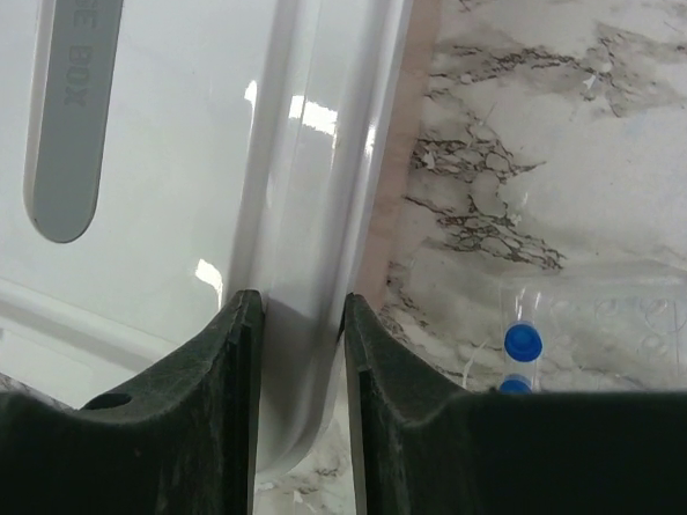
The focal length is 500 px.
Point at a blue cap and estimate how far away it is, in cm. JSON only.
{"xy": [522, 341], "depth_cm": 17.9}
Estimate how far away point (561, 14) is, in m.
0.248
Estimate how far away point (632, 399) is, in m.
0.033
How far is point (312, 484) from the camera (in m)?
0.311
